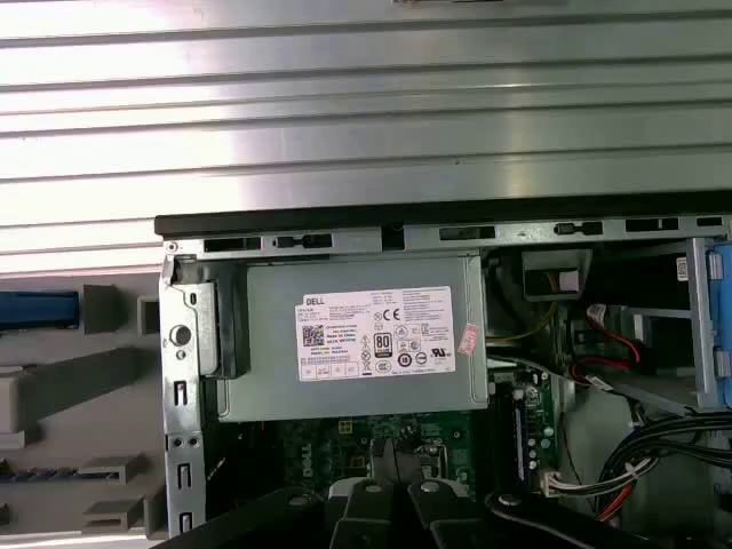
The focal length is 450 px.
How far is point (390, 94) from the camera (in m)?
0.39
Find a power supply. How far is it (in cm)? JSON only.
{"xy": [353, 343], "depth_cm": 22.2}
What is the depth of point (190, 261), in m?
0.21
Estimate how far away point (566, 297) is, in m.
0.23
